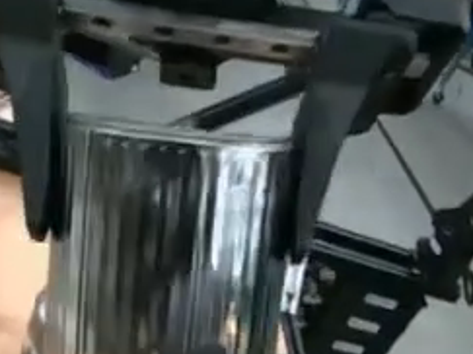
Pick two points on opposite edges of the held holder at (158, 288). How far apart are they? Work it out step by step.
True size: about 6.8 cm
Opposite edges: (49, 276), (279, 302)
Size in the image = sqrt((279 - 49)^2 + (302 - 276)^2) = 231 px
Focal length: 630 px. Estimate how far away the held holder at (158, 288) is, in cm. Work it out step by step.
Distance = focal length * true size / size in the image = 630 * 6.8 / 231 = 18.5 cm
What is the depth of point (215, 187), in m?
0.168
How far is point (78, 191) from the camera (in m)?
0.172
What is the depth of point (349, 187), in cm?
318.1
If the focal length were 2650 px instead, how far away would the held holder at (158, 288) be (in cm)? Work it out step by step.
Distance = focal length * true size / size in the image = 2650 * 6.8 / 231 = 78.0 cm
